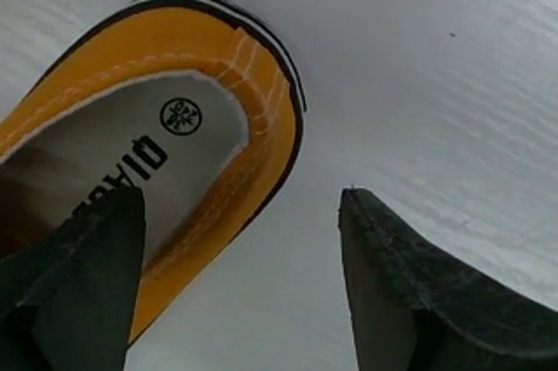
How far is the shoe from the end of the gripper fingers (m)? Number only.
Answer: 0.03
